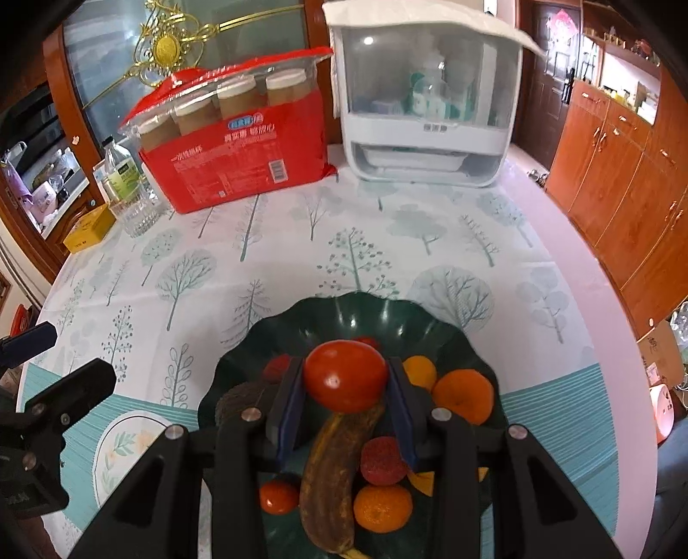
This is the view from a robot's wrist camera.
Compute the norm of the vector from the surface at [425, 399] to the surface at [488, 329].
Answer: Just about 0.177m.
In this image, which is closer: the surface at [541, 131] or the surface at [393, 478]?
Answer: The closer one is the surface at [393, 478].
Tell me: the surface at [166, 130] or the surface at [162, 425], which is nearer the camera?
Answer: I'd say the surface at [162, 425].
